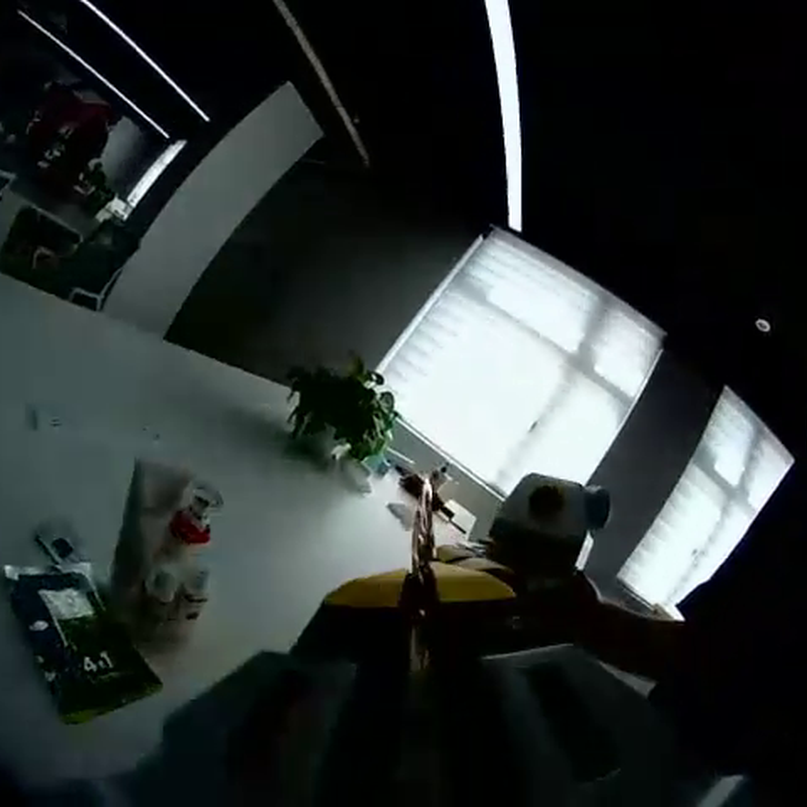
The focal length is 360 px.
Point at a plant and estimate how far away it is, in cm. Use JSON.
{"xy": [350, 404], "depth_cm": 107.8}
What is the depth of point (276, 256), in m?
3.089
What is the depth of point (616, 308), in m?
2.389
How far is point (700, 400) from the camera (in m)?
2.078
